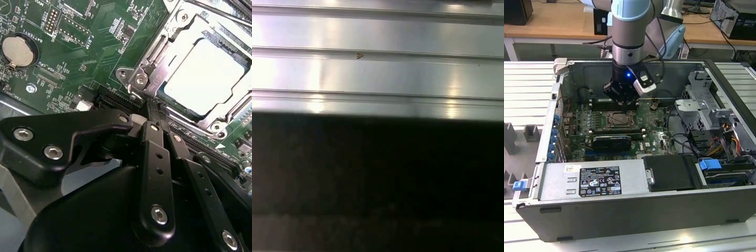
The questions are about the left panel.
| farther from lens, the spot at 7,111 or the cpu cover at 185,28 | The spot at 7,111. |
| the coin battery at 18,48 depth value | 138mm. |
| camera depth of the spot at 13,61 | 143mm. |
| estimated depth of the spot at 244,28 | 122mm. |
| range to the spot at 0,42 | 142mm. |
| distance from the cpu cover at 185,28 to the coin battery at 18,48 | 107mm. |
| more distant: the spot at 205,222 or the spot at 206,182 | The spot at 206,182. |
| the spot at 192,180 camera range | 87mm. |
